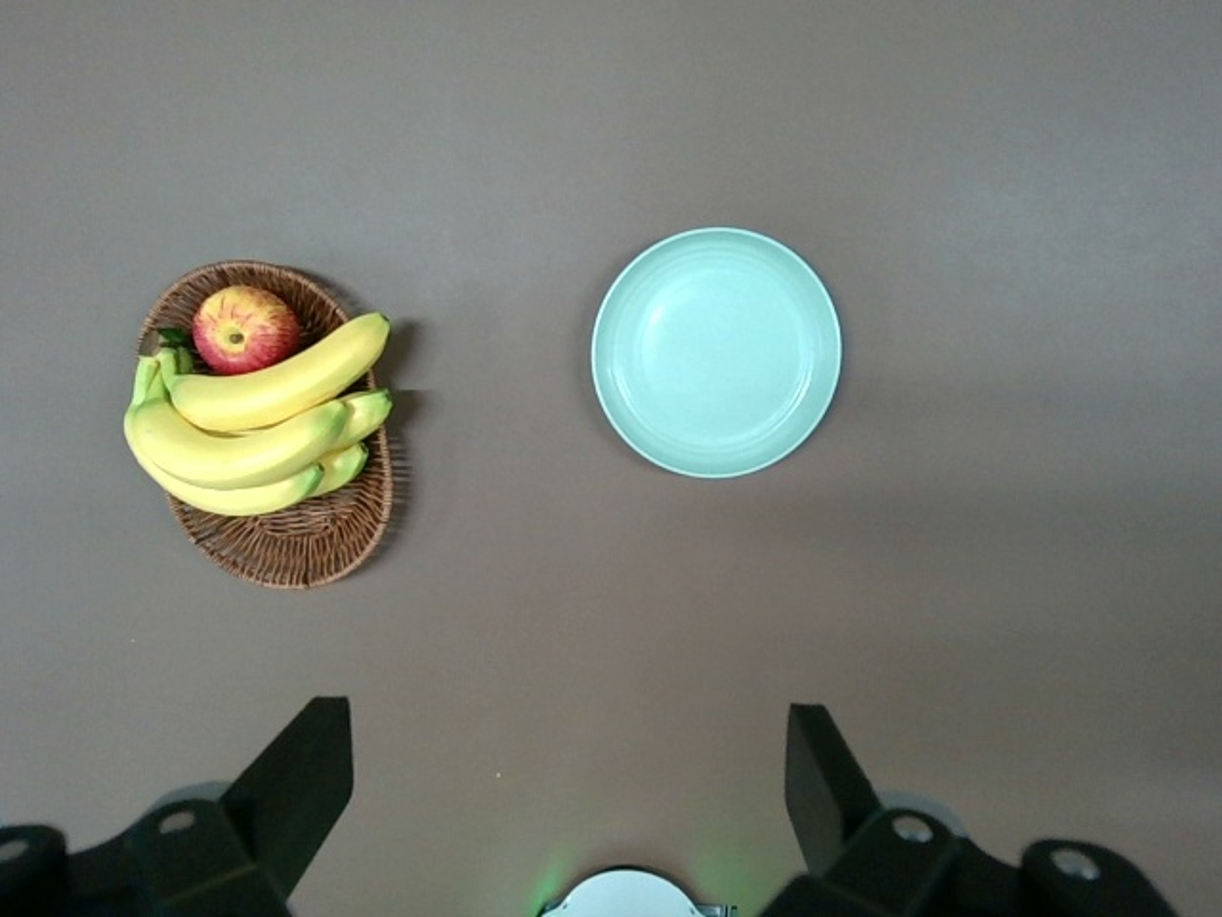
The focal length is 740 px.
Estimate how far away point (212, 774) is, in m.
0.735
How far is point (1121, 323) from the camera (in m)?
0.590
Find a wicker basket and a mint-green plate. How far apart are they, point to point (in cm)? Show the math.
Wicker basket: at (308, 545), depth ≈ 66.2 cm
Mint-green plate: at (715, 354), depth ≈ 61.0 cm
Gap in the image plane ≈ 39.3 cm
Depth gap = 66.2 − 61.0 = 5.2 cm
Distance = √(gap in the image plane² + depth gap²) = √(39.3² + 5.2²) = 39.6 cm
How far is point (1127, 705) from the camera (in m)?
0.659
